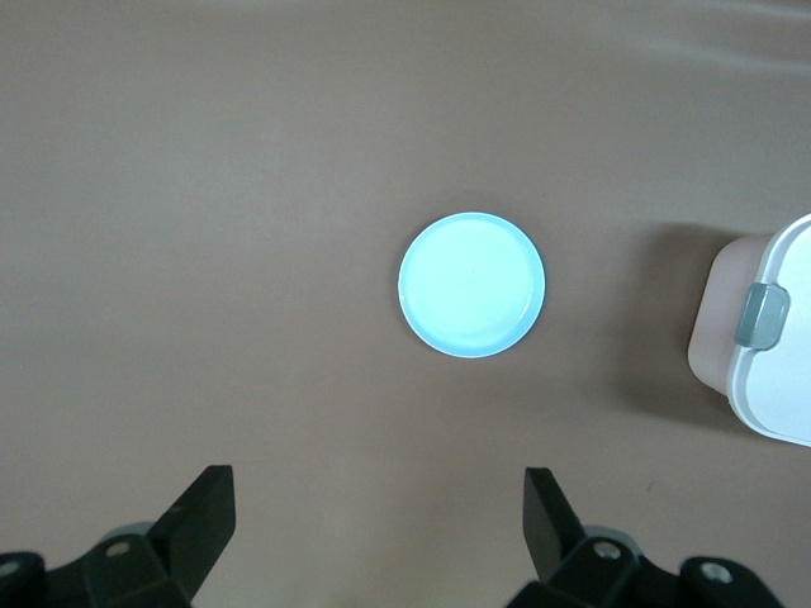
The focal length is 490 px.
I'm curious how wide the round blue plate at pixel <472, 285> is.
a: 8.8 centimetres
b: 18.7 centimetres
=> b
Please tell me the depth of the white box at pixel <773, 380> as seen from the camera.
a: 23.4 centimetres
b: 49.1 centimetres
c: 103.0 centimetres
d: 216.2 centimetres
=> b
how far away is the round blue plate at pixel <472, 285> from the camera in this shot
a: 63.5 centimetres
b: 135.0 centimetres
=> a
